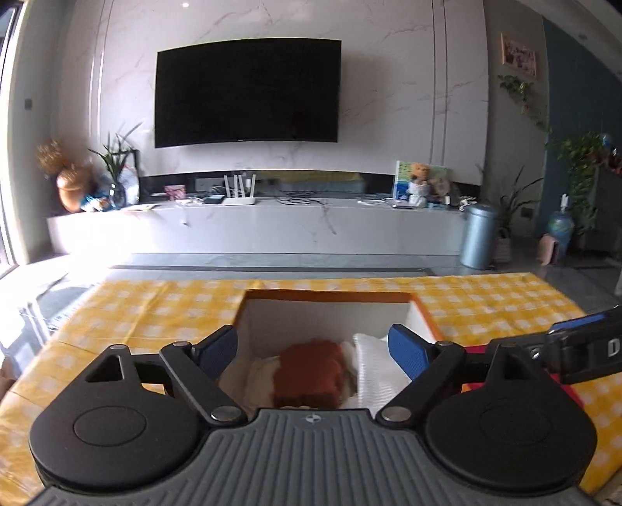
**How far away from the viewer does the point at [536, 118] sit?**
Roughly 1.71 metres from the viewpoint.

**For my depth test, please say which of the point at [193, 141] and the point at [512, 227] is the farther object.**
The point at [512, 227] is more distant.

**What depth would a depth sensor at the camera report for the point at [524, 81]?**
1.58 metres.

**How far are the point at [240, 172] and the point at [447, 123] from each other?**
Somewhere around 1.48 metres.

**How far into the scene is the point at [447, 123], counting from the camera?**
Looks like 1.74 metres.

